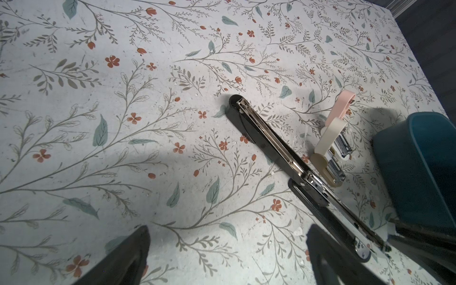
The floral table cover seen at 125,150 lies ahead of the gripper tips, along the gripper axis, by 9.7 cm.
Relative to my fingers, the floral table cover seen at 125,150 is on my left.
